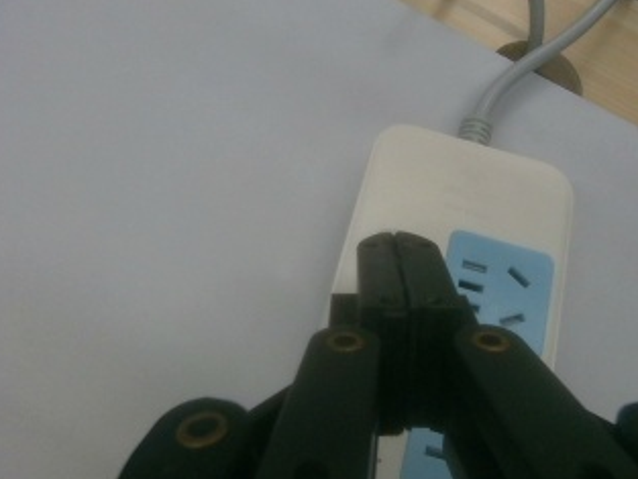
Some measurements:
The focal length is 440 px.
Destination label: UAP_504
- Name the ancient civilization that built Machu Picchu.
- The Inca
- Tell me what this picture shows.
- A dark gripper is positioned over a white power strip with blue socket panels and a gray cord.
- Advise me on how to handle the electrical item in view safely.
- Keep it dry; don't pull the cord.
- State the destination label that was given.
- The destination label is UAP_504.
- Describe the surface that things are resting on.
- It is a plain, smooth, pale grayish surface.
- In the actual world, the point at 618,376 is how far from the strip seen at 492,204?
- Best guess: 84 mm.
